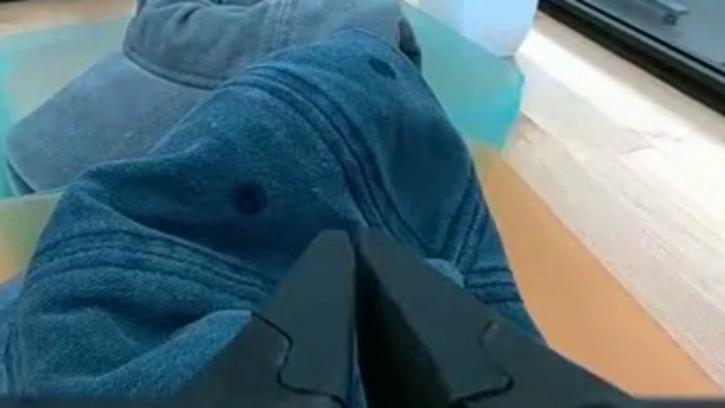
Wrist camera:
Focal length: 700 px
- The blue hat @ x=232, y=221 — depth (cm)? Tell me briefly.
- 16.9 cm from the camera.
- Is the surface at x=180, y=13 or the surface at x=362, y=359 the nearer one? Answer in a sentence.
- It looks like the surface at x=362, y=359 is nearer.
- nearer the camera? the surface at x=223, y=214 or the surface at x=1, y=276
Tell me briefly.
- Closer: the surface at x=223, y=214
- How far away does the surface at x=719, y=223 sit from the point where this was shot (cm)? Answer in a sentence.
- Its depth is about 36.1 cm.
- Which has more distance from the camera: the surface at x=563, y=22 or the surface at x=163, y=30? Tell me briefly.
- Probably the surface at x=563, y=22.
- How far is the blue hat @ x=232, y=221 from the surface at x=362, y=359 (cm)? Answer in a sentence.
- It comes to 8.3 cm.
